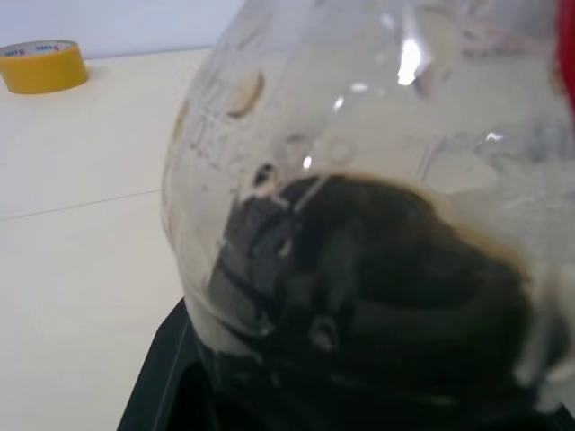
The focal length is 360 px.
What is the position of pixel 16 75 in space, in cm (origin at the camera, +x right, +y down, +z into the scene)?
(-31.2, -16.8, 40.5)

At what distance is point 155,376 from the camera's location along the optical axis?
0.204ft

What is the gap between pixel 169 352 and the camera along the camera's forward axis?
6.4 centimetres

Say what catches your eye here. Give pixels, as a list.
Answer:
- small squat clear plastic bottle [376, 224]

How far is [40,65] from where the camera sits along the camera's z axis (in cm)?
40.7

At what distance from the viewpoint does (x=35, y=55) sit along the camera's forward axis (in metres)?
0.404

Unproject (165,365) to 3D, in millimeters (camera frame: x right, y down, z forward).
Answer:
(-21, 26, 63)

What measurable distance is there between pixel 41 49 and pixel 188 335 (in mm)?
541

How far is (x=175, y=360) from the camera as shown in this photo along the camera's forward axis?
6.2 centimetres

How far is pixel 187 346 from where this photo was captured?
0.215ft

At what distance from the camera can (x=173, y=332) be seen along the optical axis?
68mm

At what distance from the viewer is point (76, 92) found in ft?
1.356
